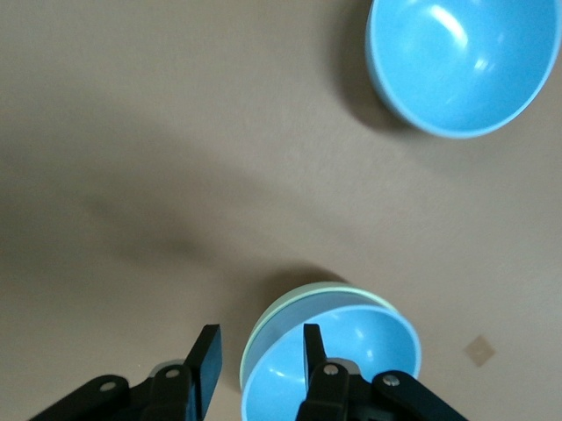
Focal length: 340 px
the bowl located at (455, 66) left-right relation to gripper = right
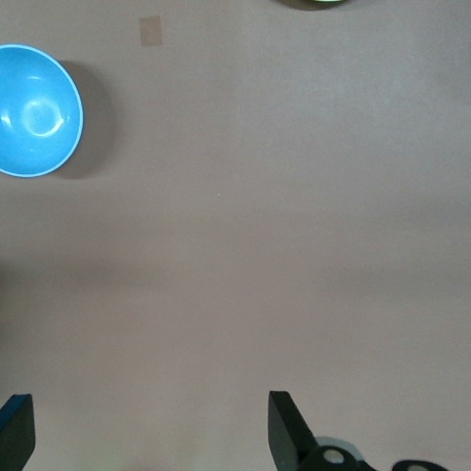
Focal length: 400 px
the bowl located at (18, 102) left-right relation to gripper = left
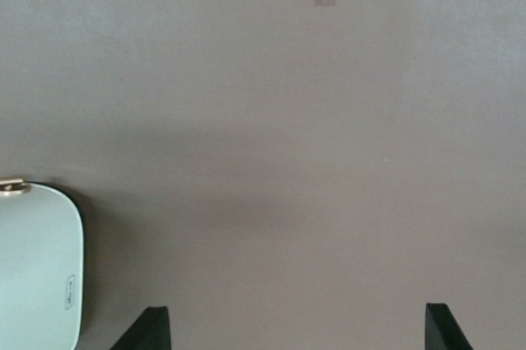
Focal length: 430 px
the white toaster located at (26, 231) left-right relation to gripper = left
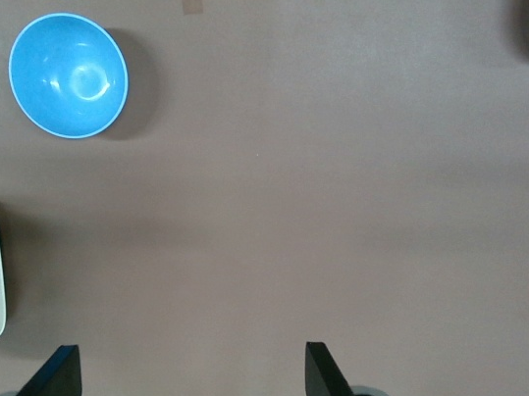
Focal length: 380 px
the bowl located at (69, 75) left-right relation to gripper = left
